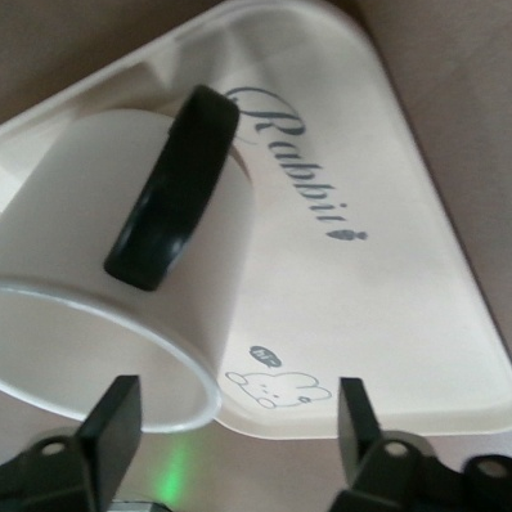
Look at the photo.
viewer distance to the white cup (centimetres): 19.6
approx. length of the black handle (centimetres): 5.7
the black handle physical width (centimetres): 1.6
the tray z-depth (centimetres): 24.5
